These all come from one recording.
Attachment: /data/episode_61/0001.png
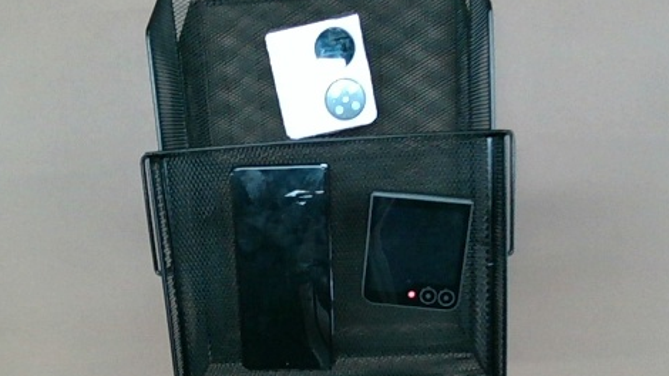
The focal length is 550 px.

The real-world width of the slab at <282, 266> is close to 7.0 cm.
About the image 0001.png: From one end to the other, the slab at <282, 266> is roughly 15.3 cm.
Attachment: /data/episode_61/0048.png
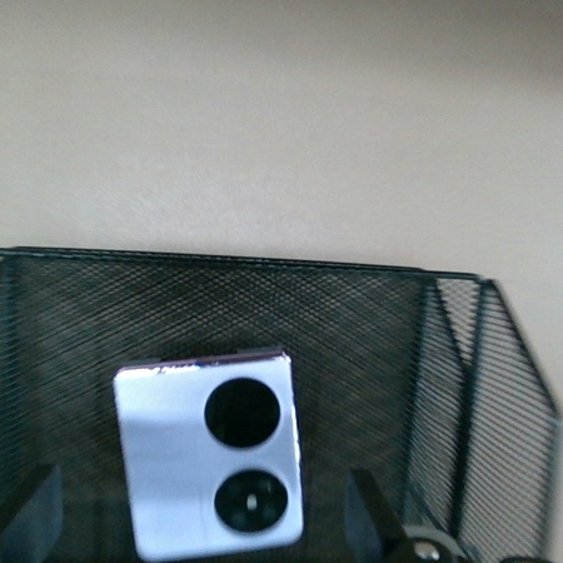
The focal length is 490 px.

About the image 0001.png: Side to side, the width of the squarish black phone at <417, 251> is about 7.0 cm.
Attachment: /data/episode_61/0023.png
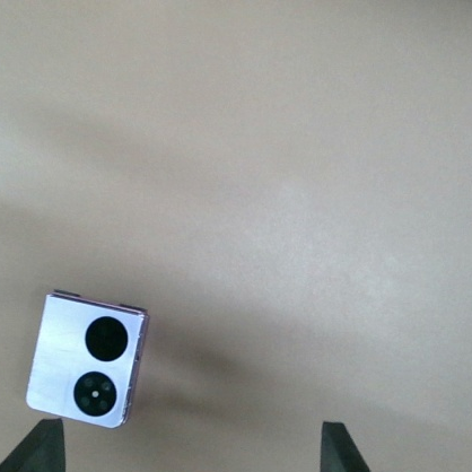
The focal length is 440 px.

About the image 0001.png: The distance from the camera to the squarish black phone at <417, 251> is 39.7 cm.
